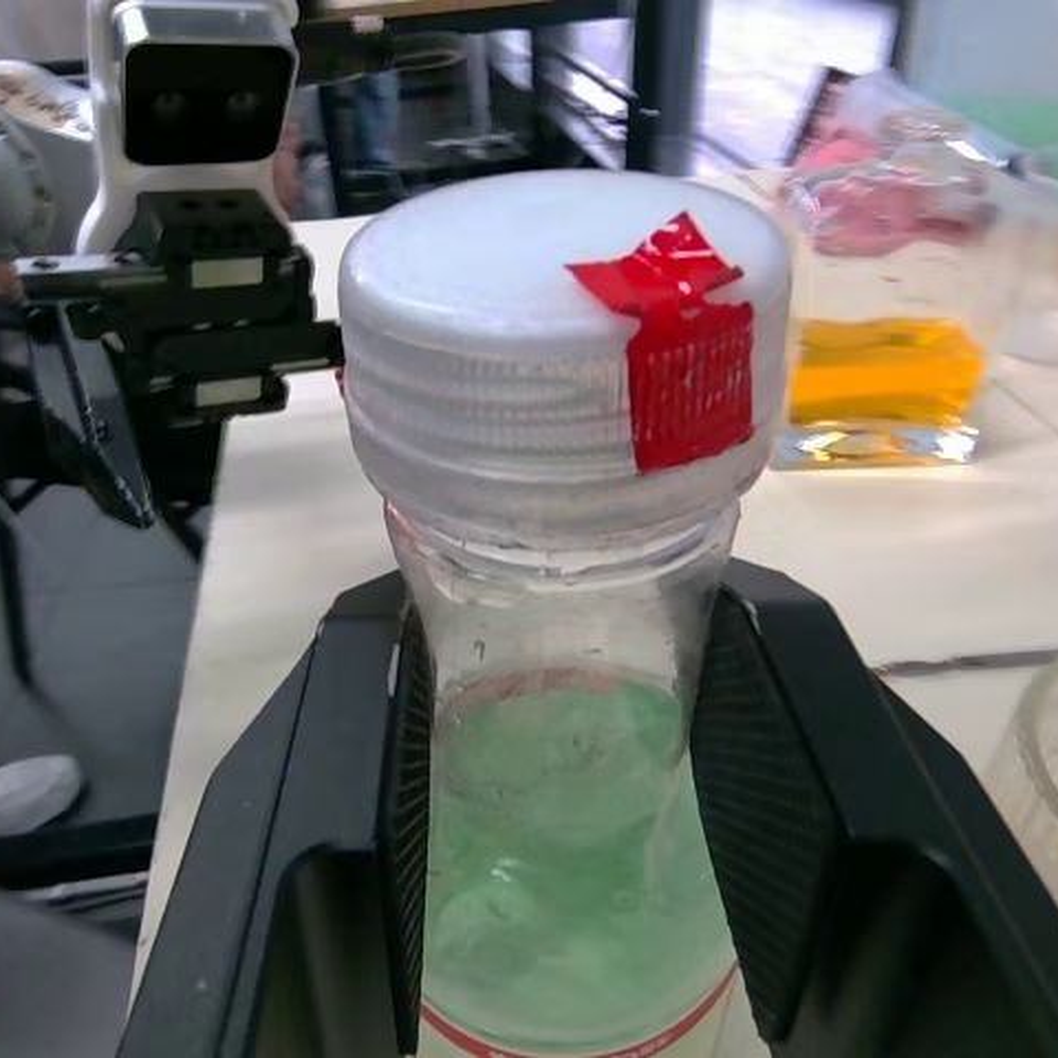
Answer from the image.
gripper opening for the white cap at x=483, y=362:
34 millimetres.
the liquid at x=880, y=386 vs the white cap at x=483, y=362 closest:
The white cap.
